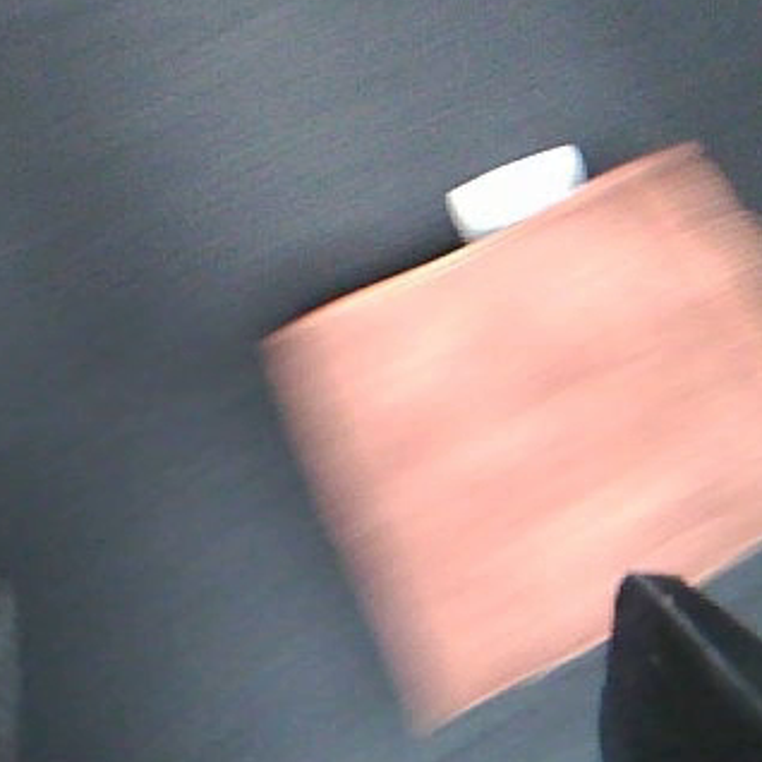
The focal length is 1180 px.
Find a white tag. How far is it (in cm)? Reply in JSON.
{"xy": [525, 185], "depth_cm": 42.1}
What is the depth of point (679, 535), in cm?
41.2
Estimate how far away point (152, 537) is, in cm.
38.0
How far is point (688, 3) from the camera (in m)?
0.45
